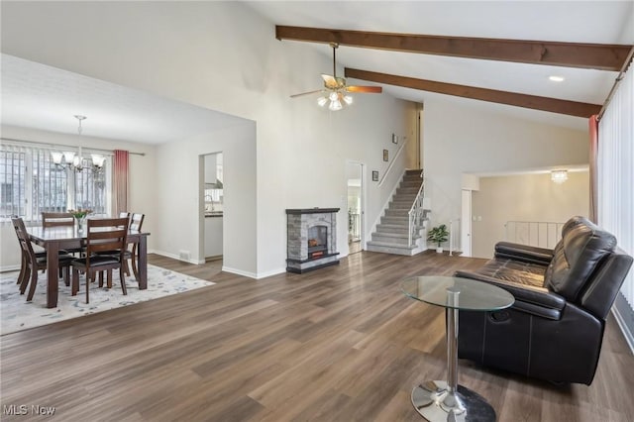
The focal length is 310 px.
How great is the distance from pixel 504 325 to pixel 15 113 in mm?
6909

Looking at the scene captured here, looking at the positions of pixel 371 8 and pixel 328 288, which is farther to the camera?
pixel 328 288

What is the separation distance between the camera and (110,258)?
4.19m

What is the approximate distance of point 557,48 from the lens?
3.06 meters

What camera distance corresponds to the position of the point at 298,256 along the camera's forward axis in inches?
218

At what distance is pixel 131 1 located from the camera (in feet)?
11.5

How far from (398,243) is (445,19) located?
533 centimetres

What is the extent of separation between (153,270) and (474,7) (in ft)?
19.8

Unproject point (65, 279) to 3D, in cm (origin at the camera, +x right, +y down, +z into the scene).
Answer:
(-382, 105, 464)

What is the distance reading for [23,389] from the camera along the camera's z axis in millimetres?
2137

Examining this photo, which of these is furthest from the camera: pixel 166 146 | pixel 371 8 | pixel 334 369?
pixel 166 146

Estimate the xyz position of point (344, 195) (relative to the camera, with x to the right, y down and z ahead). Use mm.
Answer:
(641, -361, 7188)

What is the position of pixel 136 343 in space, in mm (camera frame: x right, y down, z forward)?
(-1679, 1228, 2836)

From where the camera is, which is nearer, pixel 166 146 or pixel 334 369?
pixel 334 369

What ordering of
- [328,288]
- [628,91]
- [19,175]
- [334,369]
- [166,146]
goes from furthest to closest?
[166,146]
[19,175]
[328,288]
[628,91]
[334,369]

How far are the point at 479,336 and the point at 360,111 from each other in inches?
253

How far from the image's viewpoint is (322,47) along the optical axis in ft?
19.6

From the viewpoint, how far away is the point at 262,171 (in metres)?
5.19

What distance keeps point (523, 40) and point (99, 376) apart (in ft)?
16.2

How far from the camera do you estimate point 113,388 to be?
2154 mm

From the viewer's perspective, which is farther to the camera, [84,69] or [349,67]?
[349,67]

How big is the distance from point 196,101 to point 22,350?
129 inches

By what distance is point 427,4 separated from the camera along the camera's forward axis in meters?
3.12
